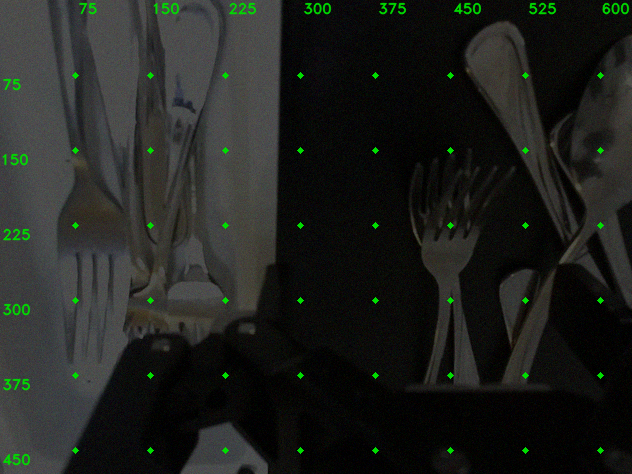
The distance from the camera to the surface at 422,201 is 21 centimeters.
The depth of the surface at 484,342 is 25 centimeters.
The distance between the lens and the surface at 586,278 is 14 centimeters.
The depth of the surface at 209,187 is 19 centimeters.
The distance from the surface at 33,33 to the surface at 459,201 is 17 centimeters.
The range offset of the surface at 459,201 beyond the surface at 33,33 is 5 centimeters.
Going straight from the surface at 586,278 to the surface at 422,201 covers 8 centimeters.
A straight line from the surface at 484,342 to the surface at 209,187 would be 16 centimeters long.
